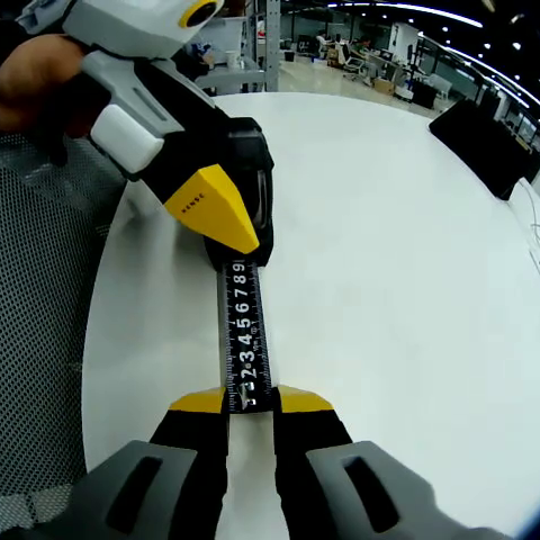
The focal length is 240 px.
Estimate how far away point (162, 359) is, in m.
0.135
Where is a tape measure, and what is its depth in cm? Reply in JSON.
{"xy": [249, 385], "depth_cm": 11.5}
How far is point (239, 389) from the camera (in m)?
0.114
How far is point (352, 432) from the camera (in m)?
0.106
